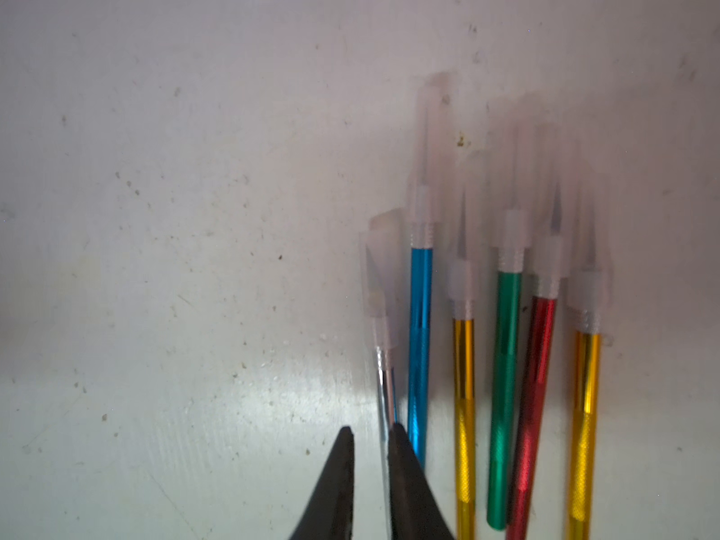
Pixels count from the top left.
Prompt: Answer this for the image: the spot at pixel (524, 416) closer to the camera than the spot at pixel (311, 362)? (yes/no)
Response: Yes.

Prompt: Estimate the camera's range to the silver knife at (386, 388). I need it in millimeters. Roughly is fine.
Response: ~123 millimetres.

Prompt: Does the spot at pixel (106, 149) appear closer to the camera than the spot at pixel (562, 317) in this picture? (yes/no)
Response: No.

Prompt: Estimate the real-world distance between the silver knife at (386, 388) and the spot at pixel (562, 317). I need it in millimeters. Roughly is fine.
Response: ~70 millimetres.

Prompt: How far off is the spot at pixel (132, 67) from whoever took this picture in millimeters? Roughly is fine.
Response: ~128 millimetres.

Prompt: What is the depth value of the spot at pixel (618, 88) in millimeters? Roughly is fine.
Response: ~96 millimetres.

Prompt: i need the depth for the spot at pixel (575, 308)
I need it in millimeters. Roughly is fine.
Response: ~103 millimetres.

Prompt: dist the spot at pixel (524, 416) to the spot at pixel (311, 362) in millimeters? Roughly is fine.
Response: ~86 millimetres.

